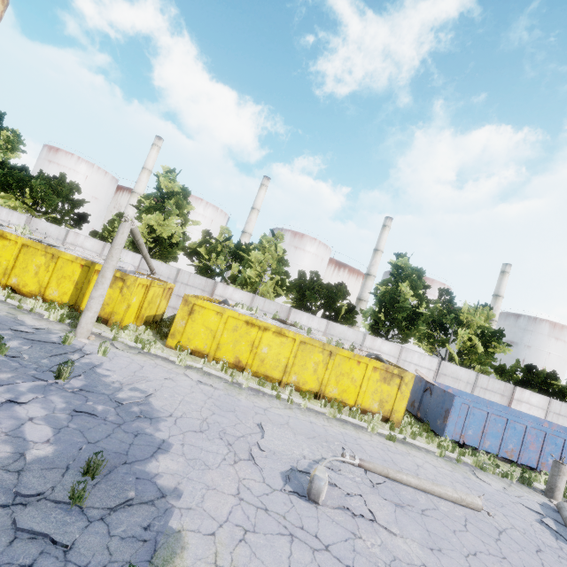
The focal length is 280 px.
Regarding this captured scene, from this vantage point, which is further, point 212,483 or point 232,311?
point 232,311

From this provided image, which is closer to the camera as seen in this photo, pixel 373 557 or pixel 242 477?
pixel 373 557

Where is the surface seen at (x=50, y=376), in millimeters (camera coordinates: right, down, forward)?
(-5803, 2332, 7074)

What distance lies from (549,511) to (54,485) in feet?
47.6

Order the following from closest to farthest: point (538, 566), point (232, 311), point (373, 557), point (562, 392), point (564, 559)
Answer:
point (373, 557), point (538, 566), point (564, 559), point (232, 311), point (562, 392)

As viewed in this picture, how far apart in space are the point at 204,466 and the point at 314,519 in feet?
7.77

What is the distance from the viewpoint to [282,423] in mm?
9336

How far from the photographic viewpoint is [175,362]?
11.6 m

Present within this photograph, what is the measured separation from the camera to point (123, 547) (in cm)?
368

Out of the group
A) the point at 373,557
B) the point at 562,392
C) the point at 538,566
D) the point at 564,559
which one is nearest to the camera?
the point at 373,557

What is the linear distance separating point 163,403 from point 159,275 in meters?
14.7

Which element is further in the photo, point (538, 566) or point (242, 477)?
point (538, 566)

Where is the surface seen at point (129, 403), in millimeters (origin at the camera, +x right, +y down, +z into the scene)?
(-3929, 3068, 7246)

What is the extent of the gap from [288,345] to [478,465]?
30.3 feet

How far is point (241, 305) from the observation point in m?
16.7

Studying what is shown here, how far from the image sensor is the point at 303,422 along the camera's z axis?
33.0 feet

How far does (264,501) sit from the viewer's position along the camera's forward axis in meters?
5.41

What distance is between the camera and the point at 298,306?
1015 inches

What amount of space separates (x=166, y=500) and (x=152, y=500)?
0.22 meters

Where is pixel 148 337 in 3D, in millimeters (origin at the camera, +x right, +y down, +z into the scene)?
(-6683, 2651, 14023)

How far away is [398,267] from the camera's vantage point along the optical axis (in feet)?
79.6

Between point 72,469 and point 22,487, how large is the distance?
29.4 inches

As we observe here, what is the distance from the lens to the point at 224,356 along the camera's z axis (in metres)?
13.1
